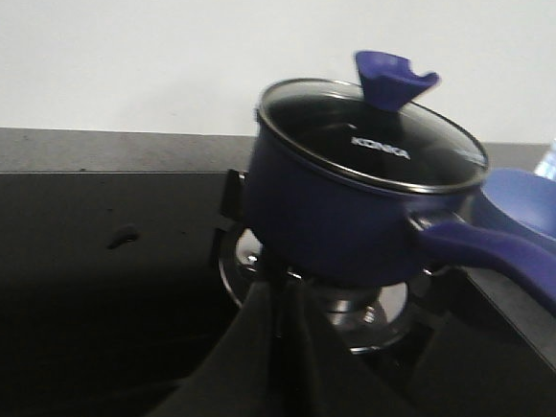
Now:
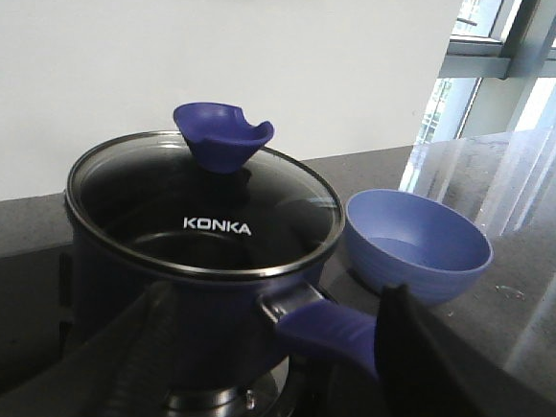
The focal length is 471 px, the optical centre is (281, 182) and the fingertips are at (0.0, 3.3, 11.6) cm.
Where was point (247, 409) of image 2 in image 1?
[365, 322]
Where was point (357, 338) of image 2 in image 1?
[500, 242]
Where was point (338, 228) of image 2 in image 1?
[483, 174]
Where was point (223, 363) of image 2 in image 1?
[363, 263]
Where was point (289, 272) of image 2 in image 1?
[436, 194]
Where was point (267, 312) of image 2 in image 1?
[413, 222]
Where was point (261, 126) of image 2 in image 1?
[427, 76]
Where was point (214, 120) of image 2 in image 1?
[385, 66]
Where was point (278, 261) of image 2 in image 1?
[429, 183]
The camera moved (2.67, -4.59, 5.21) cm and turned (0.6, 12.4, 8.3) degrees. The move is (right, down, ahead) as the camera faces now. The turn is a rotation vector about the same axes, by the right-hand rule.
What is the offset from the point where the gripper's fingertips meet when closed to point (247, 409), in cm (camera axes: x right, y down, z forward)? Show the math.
In image 1: (365, 322)
Lens distortion: small
Without the rotation = (365, 322) rotated by (-0.6, -12.4, -8.3) degrees = (282, 319)
Shift in y = 319 - 409 = -90 px
Pixels from centre = 319 - 182 = 137 px
Depth = (focal length * move down - pixels from centre * move ahead) / shift = (471 * (-4.59) - 137 * 5.21) / (-90) = (-2161.89 - 713.77) / (-90) = -2875.66 / (-90) = 32.0 cm
Right of the camera ≈ -2.3 cm
Down from the camera ≈ 15.2 cm
From the fingertips = (right, down, depth) - fingertips = (-2.3, 15.2, 32.0) - (0.0, 3.3, 11.6) = (-2.3, 11.9, 20.4) cm
If I closed now, would that point be between the fingertips? no
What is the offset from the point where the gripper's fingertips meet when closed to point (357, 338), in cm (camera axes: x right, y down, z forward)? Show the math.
In image 1: (500, 242)
Lens distortion: small
Without the rotation = (500, 242) rotated by (-0.6, -12.4, -8.3) degrees = (392, 220)
Shift in y = 220 - 338 = -118 px
Pixels from centre = 220 - 182 = 38 px
Depth = (focal length * move down - pixels from centre * move ahead) / shift = (471 * (-4.59) - 38 * 5.21) / (-118) = (-2161.89 - 197.98) / (-118) = -2359.87 / (-118) = 20.0 cm
Right of the camera = (x - centre x) * depth / focal length = (357 - 281) * 20.0 / 471 = 3.2 cm
Down from the camera = (y - centre y) * depth / focal length = (338 - 182) * 20.0 / 471 = 6.6 cm
From the fingertips = (right, down, depth) - fingertips = (3.2, 6.6, 20.0) - (0.0, 3.3, 11.6) = (3.2, 3.3, 8.4) cm
If I closed now, would that point be between the fingertips? no
